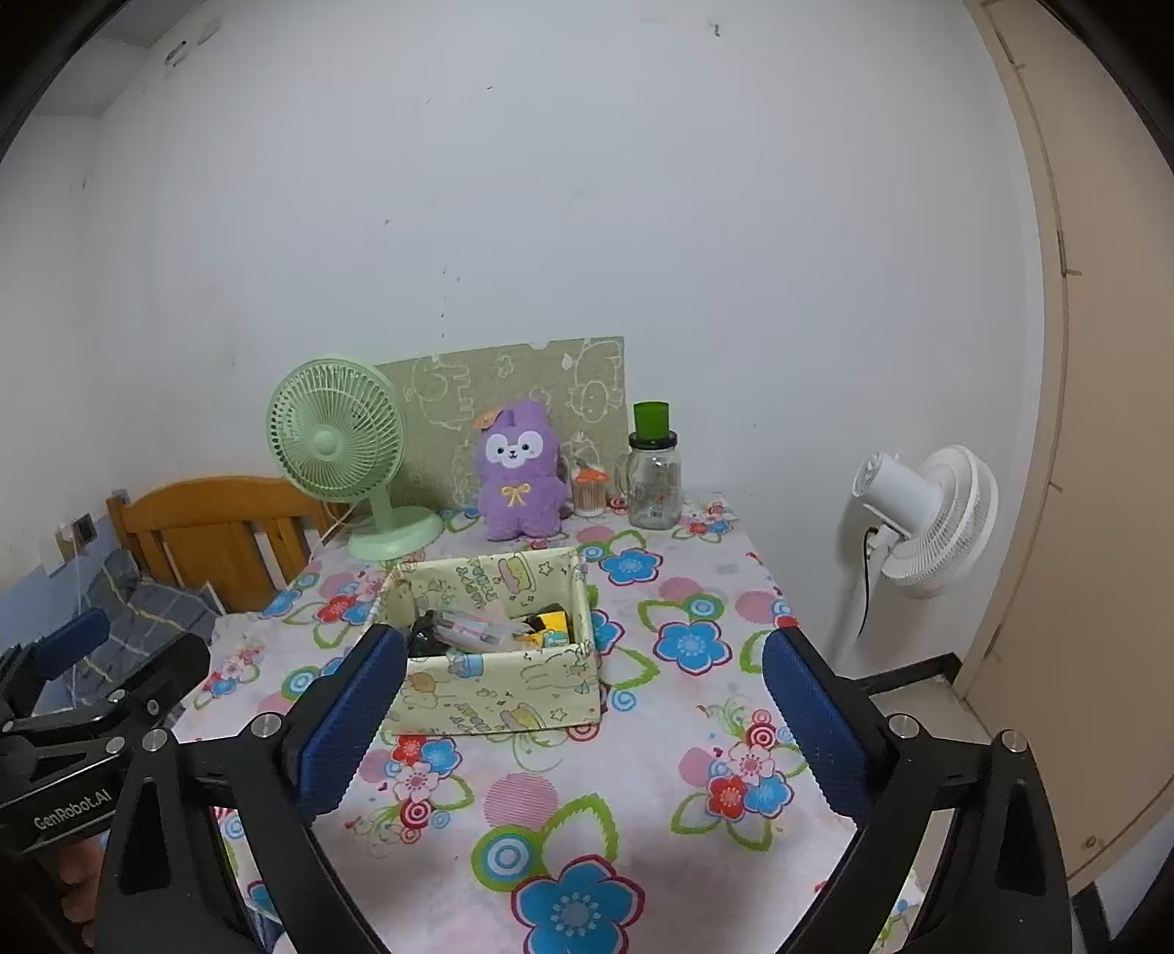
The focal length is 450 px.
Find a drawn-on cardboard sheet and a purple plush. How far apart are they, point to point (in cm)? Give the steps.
Drawn-on cardboard sheet: pixel (577, 376), depth ~ 73.9 cm
Purple plush: pixel (515, 461), depth ~ 68.4 cm
Offset across the image ~ 17.7 cm
Depth offset = 73.9 - 68.4 = 5.5 cm
Straight-line distance = sqrt(offset across the image**2 + depth offset**2) = sqrt(17.7**2 + 5.5**2) = 18.5 cm
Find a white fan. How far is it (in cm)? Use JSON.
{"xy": [939, 508], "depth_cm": 59.4}
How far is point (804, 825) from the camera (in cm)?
23.7
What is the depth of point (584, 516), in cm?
74.6
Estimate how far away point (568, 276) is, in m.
0.670
